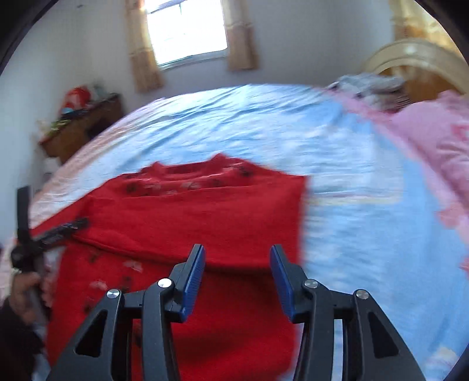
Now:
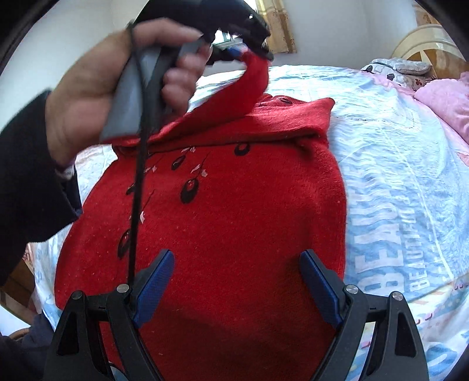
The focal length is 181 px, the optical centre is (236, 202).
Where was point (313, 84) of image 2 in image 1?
[277, 125]
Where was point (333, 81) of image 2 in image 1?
[299, 116]
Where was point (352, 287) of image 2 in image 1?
on the gripper
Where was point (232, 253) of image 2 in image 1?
out of view
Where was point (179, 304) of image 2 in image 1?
out of view
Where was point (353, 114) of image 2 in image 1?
[326, 187]
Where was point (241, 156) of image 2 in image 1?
hidden
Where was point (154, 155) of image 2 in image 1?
[98, 262]
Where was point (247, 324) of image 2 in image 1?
out of view
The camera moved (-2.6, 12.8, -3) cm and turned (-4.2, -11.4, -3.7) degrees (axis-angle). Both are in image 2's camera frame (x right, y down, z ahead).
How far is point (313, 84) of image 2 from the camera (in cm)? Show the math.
Match in image 1: (277, 125)
Lens distortion: too large to triangulate
Estimated depth ≈ 42.1 cm
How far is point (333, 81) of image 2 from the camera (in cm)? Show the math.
Match in image 1: (299, 116)
Lens distortion: too large to triangulate
Estimated depth ≈ 44.2 cm
